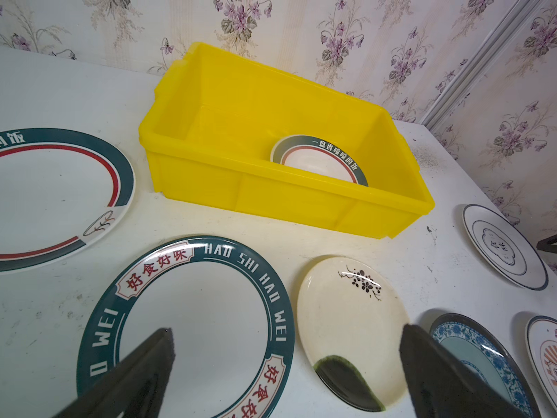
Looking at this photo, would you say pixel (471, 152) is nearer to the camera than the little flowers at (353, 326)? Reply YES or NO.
NO.
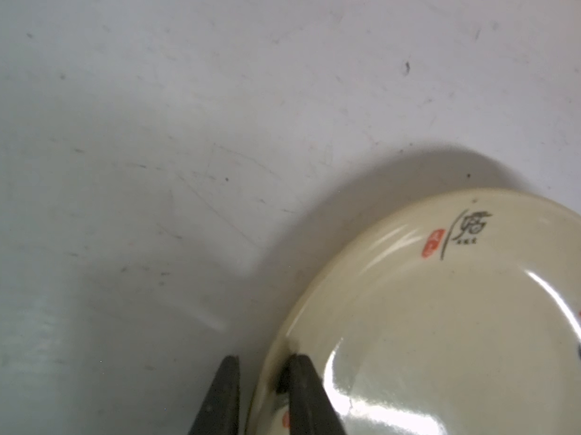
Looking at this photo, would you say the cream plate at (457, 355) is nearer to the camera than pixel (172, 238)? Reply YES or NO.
NO.
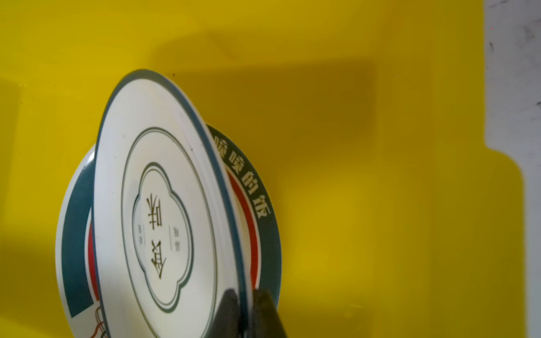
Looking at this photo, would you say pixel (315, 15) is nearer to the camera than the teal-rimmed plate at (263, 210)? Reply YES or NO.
YES.
